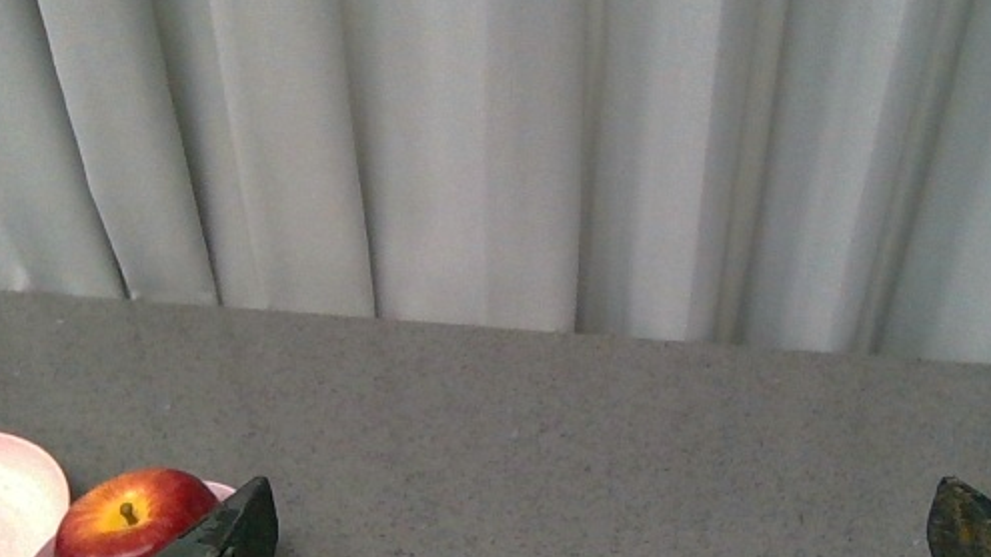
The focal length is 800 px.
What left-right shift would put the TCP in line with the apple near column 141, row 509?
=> Left by 19.3 cm.
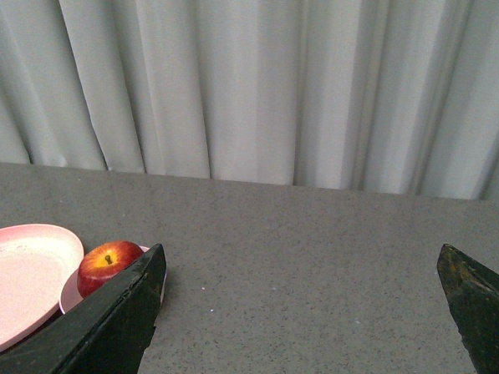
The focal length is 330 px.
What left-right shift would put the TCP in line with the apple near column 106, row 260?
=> Left by 19.4 cm.
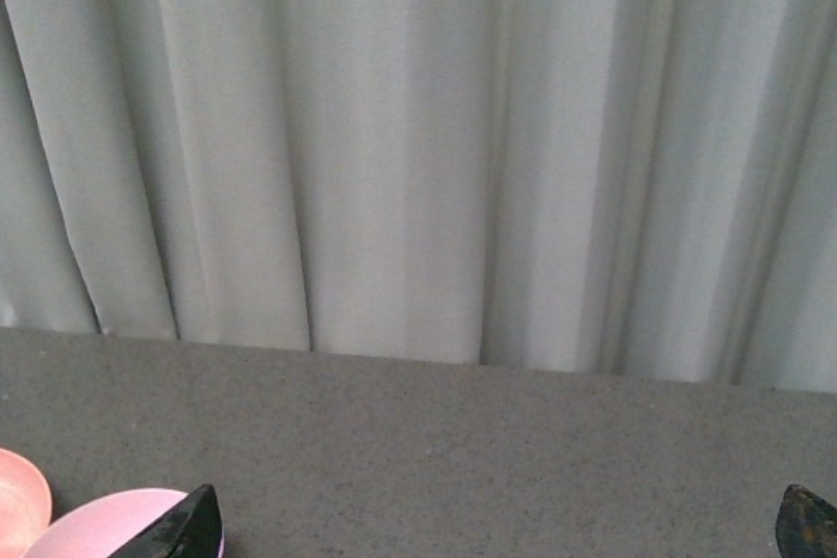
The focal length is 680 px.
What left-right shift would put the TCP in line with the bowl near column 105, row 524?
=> Left by 21.8 cm.
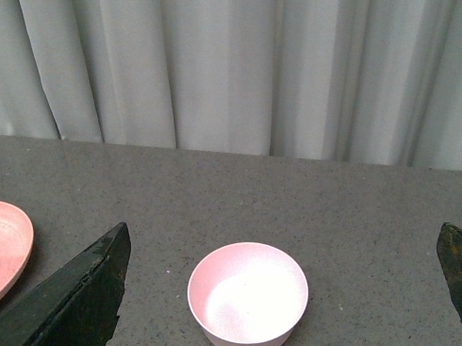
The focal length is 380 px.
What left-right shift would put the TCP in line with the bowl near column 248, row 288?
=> Left by 0.6 cm.
